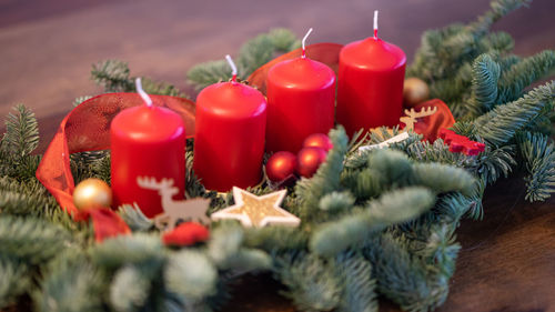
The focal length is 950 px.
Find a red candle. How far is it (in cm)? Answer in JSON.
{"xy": [147, 154], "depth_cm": 52.3}
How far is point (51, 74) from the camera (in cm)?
79.1
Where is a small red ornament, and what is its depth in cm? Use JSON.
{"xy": [461, 143], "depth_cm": 57.1}
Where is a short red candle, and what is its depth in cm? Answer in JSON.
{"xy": [370, 84], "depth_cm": 61.7}
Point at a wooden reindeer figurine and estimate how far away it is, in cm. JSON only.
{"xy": [173, 204], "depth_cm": 51.5}
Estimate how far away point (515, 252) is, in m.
0.58
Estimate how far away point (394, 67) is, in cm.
61.3
